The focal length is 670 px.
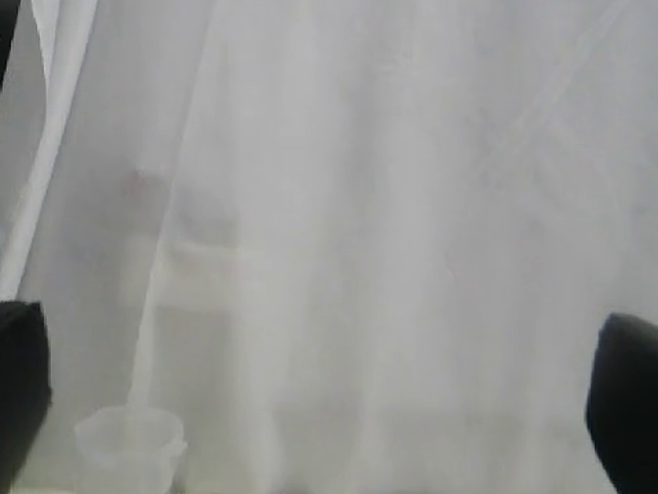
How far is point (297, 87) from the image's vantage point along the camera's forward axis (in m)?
0.690

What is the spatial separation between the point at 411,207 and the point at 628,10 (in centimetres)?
32.0

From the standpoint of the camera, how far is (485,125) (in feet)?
2.421

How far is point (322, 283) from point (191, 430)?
0.214 metres

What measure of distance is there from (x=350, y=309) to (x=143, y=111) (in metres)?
0.304

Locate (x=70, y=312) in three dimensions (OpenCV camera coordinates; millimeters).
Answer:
(-265, 66, 703)

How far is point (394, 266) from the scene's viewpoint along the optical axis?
753mm

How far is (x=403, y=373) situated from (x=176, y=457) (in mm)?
310

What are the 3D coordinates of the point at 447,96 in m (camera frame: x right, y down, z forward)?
(0.128, -0.163, 0.725)

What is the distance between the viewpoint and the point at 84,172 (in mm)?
662

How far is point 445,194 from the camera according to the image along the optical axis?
0.747m

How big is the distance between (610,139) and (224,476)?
1.883ft

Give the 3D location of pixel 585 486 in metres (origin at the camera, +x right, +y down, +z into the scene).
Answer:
(0.311, 0.289, 0.847)

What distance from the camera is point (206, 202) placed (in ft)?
2.265

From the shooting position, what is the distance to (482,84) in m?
0.728

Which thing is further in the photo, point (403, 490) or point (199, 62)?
point (403, 490)

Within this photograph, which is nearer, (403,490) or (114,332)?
(114,332)

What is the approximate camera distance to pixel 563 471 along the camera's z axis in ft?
2.748

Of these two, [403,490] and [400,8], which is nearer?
[400,8]

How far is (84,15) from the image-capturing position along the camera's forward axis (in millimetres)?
597

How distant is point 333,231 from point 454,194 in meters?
0.141
